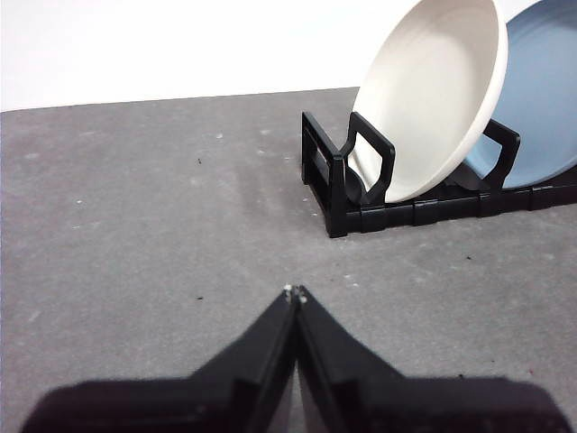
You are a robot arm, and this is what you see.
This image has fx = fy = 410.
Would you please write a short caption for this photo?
Gripper facing plates in a rack
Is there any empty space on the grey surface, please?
Yes, plenty
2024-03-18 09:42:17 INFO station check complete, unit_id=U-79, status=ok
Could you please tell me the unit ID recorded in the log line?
U-79
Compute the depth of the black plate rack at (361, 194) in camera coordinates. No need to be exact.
about 0.38 m
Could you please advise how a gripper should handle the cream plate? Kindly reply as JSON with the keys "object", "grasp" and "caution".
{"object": "cream plate", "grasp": "pinch the exposed rim and lift it clear of its slot", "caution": "move slowly to avoid knocking the neighbouring plate"}
